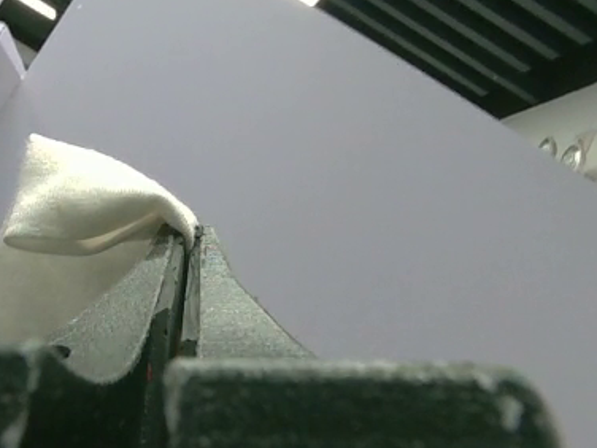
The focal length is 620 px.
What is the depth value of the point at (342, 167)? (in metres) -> 0.918
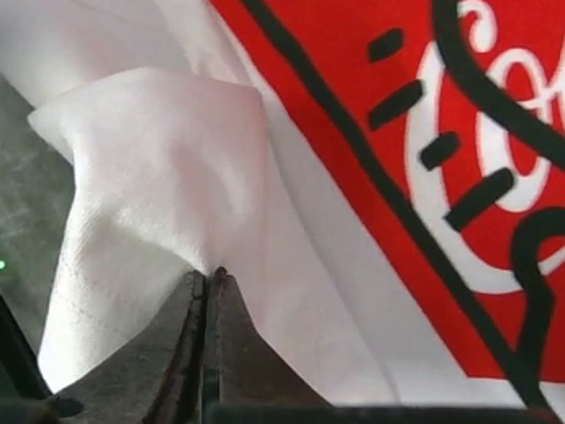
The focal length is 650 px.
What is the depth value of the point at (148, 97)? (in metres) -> 0.156
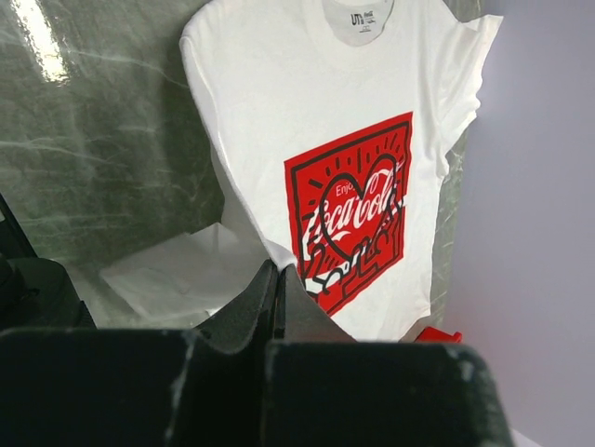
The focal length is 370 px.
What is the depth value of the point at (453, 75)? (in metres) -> 0.570
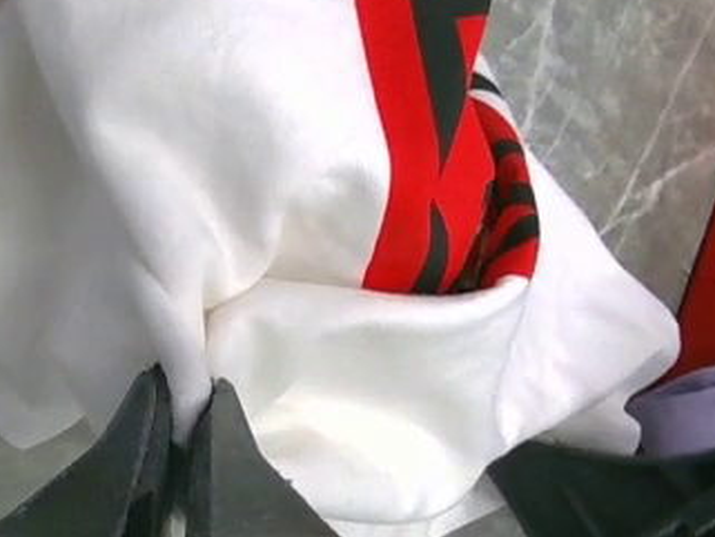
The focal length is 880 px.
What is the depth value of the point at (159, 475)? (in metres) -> 0.096
